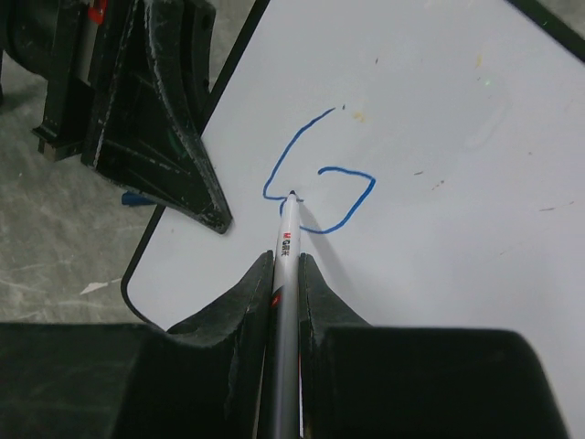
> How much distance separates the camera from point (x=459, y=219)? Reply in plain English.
Close to 7.1 inches.
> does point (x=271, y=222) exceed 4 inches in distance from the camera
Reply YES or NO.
YES
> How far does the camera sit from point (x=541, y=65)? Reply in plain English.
It's 5.7 inches away.
